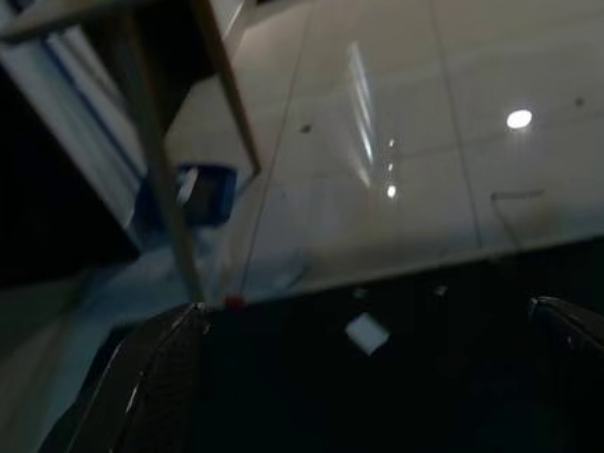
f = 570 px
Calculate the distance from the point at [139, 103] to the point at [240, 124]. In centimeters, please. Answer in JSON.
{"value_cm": 51.5}
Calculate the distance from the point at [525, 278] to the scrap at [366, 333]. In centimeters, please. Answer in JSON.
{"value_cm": 30.5}
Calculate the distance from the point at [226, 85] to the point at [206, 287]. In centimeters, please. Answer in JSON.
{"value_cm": 48.0}
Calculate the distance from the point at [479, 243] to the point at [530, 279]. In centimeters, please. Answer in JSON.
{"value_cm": 14.5}
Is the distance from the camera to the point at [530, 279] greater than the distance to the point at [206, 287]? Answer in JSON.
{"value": false}
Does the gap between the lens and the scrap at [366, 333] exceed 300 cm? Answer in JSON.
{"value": false}
